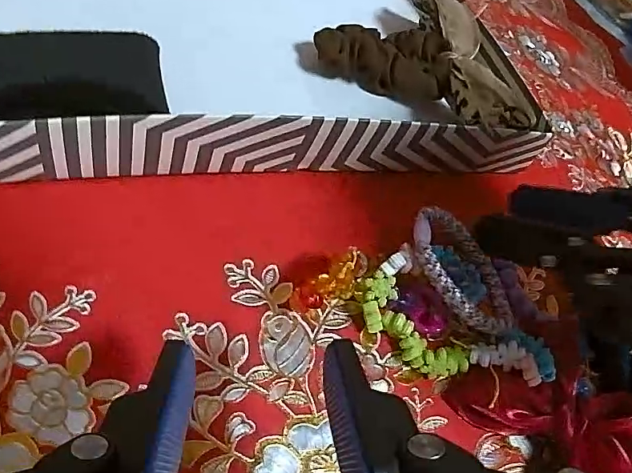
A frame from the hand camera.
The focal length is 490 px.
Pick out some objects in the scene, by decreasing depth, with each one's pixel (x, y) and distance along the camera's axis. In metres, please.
1. brown scrunchie: [408, 65], 0.254 m
2. braided bracelet: [428, 219], 0.201 m

